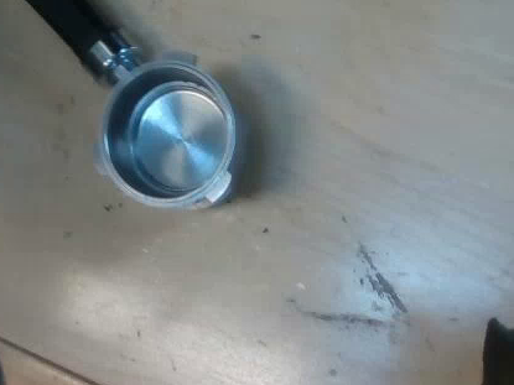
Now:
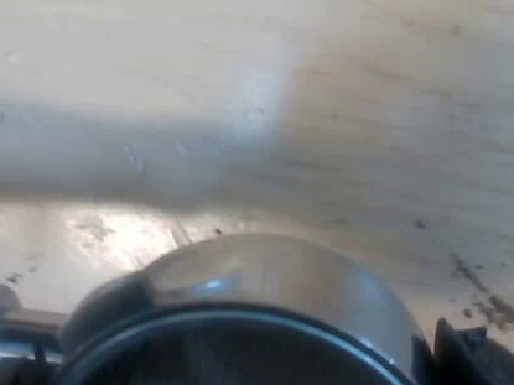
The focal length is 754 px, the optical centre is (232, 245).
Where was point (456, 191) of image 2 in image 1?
[370, 193]
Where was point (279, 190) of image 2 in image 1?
[271, 173]
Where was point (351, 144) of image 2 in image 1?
[317, 154]
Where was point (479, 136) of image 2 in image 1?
[389, 163]
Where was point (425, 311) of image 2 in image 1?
[338, 265]
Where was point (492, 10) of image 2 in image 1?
[408, 93]
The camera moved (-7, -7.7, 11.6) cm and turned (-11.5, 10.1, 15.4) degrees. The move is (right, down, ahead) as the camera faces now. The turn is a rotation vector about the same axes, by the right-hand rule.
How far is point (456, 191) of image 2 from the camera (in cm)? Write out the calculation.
Same point in image 1: (370, 193)
Lens distortion: small
Corrected for the turn = (370, 193) rotated by (11.5, -10.1, -15.4) degrees = (200, 22)
Shift in x = 200 - 456 = -256 px
Pixels from centre = 200 - 232 = -32 px
Depth = (focal length * move right - pixels from centre * move ahead) / shift = (754 * (-7) - (-32) * 11.6) / (-256) = (-5278 - (-371.2)) / (-256) = -4906.8 / (-256) = 19.2 cm
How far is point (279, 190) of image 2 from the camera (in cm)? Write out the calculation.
Same point in image 1: (271, 173)
Lens distortion: small
Corrected for the turn = (271, 173) rotated by (11.5, -10.1, -15.4) degrees = (95, 25)
Shift in x = 95 - 279 = -184 px
Pixels from centre = 95 - 232 = -137 px
Depth = (focal length * move right - pixels from centre * move ahead) / shift = (754 * (-7) - (-137) * 11.6) / (-184) = (-5278 - (-1589.2)) / (-184) = -3688.8 / (-184) = 20.0 cm
